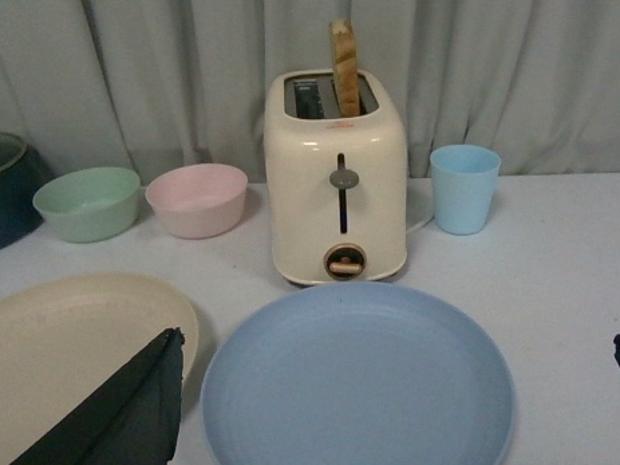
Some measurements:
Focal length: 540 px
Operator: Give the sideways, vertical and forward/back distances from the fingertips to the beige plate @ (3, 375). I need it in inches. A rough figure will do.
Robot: Head 11 in to the left, 10 in down and 9 in forward.
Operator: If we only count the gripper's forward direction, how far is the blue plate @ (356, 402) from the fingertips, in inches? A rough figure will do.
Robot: 8 in ahead.
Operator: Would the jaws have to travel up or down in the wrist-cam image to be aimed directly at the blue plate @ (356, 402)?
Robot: Down, as the camera sees it.
